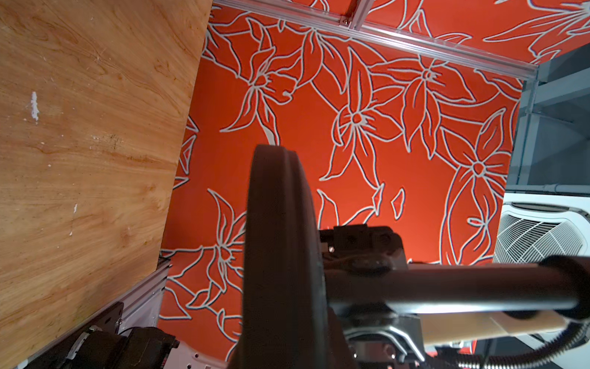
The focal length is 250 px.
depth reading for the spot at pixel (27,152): 10.4 in
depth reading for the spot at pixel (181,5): 19.7 in
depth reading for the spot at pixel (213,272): 28.5 in
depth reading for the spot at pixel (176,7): 19.0 in
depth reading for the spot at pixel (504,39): 25.7 in
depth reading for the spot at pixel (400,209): 29.1 in
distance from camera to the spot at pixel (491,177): 29.5 in
